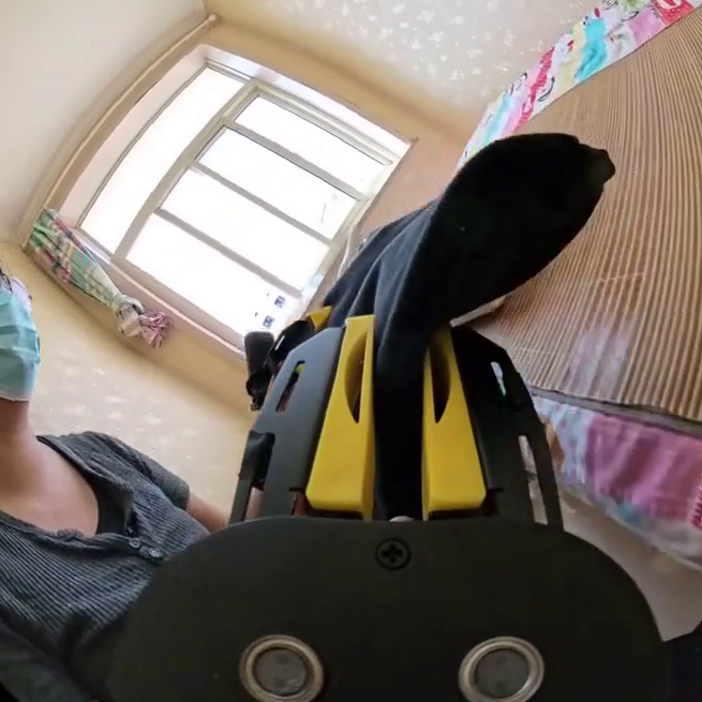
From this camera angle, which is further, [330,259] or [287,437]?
[330,259]

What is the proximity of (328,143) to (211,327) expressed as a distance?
5.050ft

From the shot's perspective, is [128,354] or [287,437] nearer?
[287,437]

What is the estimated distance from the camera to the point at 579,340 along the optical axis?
259mm

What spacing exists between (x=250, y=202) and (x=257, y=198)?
0.203ft

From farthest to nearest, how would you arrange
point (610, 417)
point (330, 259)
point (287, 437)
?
point (330, 259), point (610, 417), point (287, 437)

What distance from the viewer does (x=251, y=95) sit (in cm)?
180.9

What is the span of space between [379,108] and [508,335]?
2099 mm

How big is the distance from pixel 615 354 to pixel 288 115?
2.553 m

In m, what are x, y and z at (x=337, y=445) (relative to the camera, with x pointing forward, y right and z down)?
(0.073, -0.004, 0.023)

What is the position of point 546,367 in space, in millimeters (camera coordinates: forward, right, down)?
(291, 217, 22)

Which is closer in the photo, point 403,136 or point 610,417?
point 610,417

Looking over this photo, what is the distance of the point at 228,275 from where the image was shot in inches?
73.58

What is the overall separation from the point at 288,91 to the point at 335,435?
2.639 meters

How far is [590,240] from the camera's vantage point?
292mm

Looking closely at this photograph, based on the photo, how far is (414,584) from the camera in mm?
43

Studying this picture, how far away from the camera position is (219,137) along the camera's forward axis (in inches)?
72.50

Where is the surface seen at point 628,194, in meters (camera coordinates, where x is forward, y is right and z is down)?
(0.238, 0.346, -0.191)

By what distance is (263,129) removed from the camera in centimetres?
185.1

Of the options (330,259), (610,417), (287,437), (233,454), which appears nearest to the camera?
(287,437)

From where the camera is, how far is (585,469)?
0.690 ft

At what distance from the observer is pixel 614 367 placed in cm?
20.5

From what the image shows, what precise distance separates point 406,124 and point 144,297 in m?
2.130
